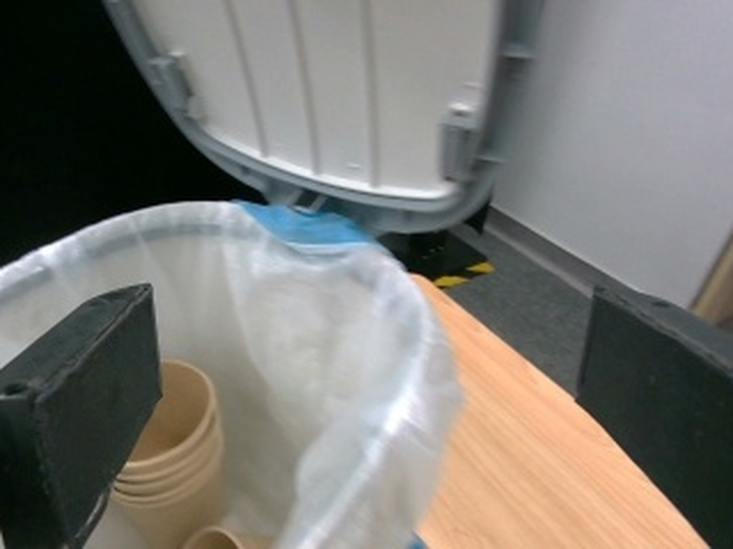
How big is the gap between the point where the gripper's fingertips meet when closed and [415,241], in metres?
1.67

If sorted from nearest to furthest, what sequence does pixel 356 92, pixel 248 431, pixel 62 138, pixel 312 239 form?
pixel 356 92 < pixel 312 239 < pixel 248 431 < pixel 62 138

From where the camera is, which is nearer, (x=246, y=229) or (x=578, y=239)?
(x=246, y=229)

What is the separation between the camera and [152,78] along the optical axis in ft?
0.81

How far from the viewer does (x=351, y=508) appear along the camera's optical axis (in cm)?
14.3

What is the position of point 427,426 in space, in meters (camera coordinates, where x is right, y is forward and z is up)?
(0.021, 0.180, -0.054)

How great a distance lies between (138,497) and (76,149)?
39.86 inches

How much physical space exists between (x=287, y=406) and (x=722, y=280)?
1.42 metres

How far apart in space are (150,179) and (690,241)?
1387 mm

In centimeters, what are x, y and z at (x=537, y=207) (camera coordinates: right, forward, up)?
(56.9, 172.4, 22.8)

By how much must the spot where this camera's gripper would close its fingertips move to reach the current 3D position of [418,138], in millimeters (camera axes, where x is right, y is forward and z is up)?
(21, 92, 62)

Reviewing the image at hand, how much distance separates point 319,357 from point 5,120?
1015 mm

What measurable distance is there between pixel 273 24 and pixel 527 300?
58.98 inches

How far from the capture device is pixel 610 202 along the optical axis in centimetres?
150.6

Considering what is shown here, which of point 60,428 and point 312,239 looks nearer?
point 60,428

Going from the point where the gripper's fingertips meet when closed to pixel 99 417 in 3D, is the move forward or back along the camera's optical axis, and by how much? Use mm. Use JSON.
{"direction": "back", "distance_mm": 43}

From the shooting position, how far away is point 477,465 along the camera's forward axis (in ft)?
1.40

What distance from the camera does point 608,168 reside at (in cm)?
148.0

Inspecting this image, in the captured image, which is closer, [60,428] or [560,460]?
[60,428]

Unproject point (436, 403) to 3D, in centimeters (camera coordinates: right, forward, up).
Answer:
(2.6, 18.9, -4.8)

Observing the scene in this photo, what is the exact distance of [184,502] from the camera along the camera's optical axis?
0.27m

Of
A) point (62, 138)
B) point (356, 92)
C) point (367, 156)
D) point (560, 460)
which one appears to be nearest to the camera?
point (356, 92)

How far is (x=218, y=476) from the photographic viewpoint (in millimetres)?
289

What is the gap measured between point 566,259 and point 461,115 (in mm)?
1614

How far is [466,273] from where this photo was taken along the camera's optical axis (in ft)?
5.54

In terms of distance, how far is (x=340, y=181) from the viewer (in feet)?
0.80

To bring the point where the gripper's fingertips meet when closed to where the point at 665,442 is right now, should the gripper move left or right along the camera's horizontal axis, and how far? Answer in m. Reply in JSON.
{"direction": "right", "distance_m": 0.046}
